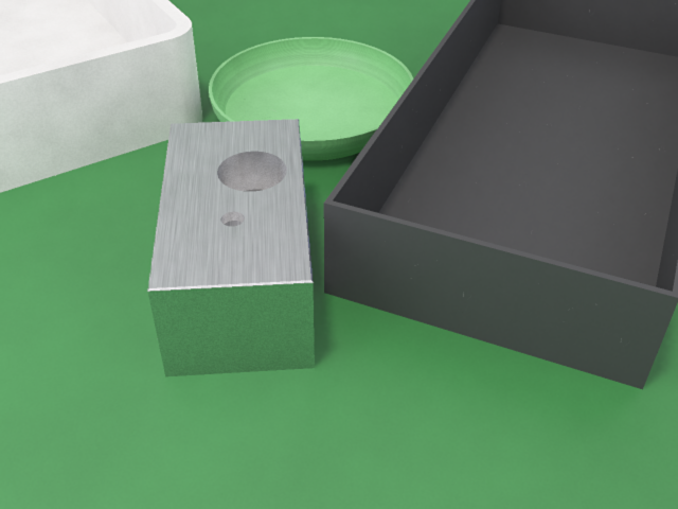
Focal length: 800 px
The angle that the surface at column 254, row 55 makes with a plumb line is 13°.
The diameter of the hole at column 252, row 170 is 2.5 centimeters.
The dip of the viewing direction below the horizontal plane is 41°.
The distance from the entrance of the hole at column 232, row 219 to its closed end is 0.4 centimeters.
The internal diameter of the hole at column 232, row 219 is 0.8 centimeters.
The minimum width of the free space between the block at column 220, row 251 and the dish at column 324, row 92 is 2.0 centimeters.
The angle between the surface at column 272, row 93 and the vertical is 90°.
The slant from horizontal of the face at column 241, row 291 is 89°.
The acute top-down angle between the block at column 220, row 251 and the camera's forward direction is 5°.
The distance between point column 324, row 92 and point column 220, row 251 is 17.3 centimeters.
